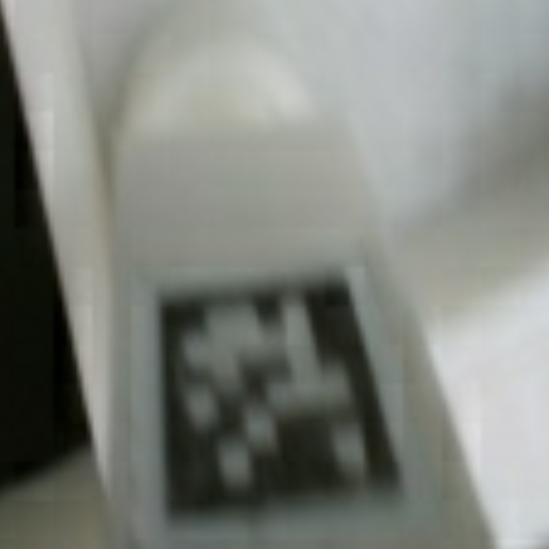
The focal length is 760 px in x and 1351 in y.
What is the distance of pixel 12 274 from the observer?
0.468 feet

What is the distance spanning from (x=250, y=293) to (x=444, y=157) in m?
0.077

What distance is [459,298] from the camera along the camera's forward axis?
137mm

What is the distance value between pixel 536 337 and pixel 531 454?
0.038 ft

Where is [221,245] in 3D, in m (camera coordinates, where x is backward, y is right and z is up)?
(-0.090, -0.006, 0.002)

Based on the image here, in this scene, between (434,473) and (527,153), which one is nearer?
(434,473)

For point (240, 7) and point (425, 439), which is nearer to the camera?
point (425, 439)

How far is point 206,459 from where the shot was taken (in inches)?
2.73

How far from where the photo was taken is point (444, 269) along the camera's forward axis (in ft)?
0.473

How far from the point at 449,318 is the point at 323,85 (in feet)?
0.109

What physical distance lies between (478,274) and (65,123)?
0.244 ft

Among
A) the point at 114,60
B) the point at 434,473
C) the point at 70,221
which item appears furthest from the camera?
the point at 114,60

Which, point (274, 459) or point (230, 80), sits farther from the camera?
point (230, 80)

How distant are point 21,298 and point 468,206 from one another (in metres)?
0.087

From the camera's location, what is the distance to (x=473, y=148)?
0.497ft

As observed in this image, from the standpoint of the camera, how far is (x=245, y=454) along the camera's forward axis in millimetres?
70

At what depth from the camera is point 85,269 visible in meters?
0.115

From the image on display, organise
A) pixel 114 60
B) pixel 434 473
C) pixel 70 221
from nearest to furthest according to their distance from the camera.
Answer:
pixel 434 473, pixel 70 221, pixel 114 60

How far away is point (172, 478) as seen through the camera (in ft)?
0.222

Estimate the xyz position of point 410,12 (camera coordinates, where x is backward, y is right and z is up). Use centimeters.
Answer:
(-14.4, 2.5, 2.7)

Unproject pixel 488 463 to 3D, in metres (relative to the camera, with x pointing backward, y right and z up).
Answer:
(-0.134, 0.036, -0.018)

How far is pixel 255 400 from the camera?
74mm
